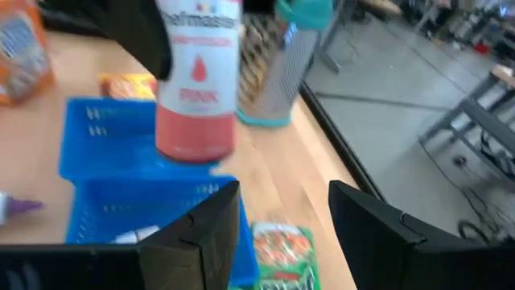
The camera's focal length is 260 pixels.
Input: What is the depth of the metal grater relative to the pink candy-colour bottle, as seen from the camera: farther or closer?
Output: farther
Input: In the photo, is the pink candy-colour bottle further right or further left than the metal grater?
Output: left
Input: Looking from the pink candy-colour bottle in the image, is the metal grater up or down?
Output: up
